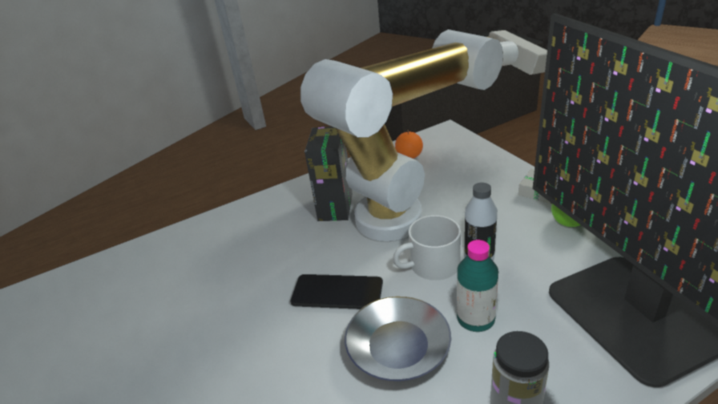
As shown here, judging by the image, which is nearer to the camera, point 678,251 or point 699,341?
point 678,251

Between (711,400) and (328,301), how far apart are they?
3.924ft

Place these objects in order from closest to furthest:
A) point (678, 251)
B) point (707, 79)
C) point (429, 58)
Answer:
1. point (707, 79)
2. point (678, 251)
3. point (429, 58)

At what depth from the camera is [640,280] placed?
0.78 metres

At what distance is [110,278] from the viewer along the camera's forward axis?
1.01m

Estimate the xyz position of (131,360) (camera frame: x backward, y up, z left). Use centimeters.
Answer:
(-83.6, -25.4, 36.5)

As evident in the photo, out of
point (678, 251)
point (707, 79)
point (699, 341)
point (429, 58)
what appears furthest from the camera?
point (429, 58)

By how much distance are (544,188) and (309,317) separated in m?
0.46

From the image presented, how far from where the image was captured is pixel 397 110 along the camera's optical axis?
7.994ft

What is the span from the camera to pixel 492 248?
91.2cm

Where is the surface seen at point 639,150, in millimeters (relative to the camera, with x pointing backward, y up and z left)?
(-690, 68, -372)

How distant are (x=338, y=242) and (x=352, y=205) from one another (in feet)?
0.40

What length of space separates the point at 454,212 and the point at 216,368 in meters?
0.54

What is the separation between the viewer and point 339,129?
86.8 cm

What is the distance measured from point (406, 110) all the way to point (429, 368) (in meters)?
1.81

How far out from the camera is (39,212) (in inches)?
99.31

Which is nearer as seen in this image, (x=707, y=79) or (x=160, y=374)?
(x=707, y=79)

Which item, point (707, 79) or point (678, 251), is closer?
point (707, 79)

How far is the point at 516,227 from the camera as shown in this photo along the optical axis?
1006mm

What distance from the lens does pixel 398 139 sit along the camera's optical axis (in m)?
1.23

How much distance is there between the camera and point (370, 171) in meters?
0.93

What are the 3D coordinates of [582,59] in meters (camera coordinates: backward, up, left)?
(-0.735, 0.201, -0.315)

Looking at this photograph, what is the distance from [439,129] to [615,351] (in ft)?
2.46
